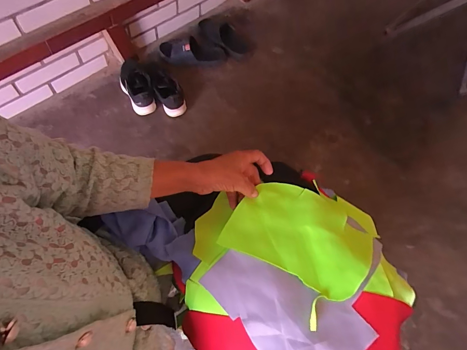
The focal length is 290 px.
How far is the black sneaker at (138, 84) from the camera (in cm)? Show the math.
Edge pixels: (124, 61), (151, 114)
True size across the line of sight ~ 22.7 cm
Size in pixels = sqrt((151 - 124)**2 + (114 - 61)**2) = 59 px
Distance from the camera = focal length * true size / size in pixels = 290 * 22.7 / 59 = 111.6 cm
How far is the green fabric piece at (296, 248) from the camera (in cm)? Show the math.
Edge pixels: (238, 205), (367, 273)
True size across the line of sight ~ 22.1 cm
Size in pixels = sqrt((367 - 238)**2 + (273 - 205)**2) = 146 px
Distance from the camera = focal length * true size / size in pixels = 290 * 22.1 / 146 = 43.9 cm
